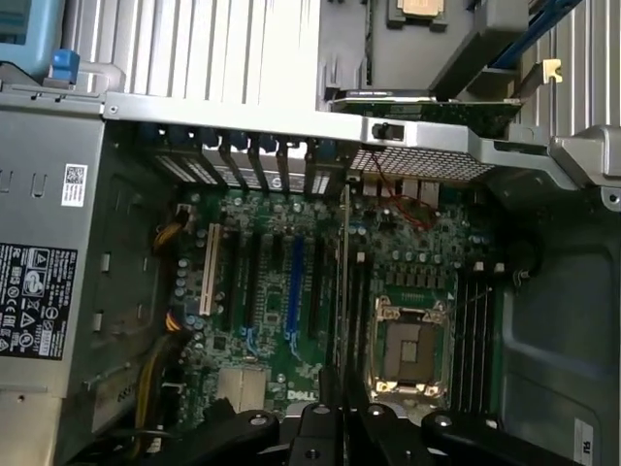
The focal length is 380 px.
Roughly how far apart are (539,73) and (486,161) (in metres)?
0.09

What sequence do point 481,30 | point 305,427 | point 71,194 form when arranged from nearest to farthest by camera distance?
point 305,427 < point 71,194 < point 481,30

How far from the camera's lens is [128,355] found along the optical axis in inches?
11.74

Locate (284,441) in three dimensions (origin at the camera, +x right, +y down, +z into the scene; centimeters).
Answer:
(-0.7, 5.3, 9.9)

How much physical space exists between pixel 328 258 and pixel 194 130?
0.18 m

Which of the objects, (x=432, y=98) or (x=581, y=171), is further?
(x=432, y=98)

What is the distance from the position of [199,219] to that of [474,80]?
1.025ft

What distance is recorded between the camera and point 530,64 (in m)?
0.42

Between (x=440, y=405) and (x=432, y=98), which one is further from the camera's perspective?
(x=440, y=405)

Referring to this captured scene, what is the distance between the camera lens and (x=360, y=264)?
37.1 centimetres

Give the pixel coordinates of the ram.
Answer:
(344,290)

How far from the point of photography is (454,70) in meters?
0.34

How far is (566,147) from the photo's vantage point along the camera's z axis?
0.24 m

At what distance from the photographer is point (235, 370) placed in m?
0.36

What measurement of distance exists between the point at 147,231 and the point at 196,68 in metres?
0.20

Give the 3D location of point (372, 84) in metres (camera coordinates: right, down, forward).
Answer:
(0.064, -0.156, 0.388)

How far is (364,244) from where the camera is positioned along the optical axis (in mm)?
381

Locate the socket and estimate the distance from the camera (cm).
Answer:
[406, 343], 37.1 cm

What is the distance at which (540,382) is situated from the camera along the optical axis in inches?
12.35
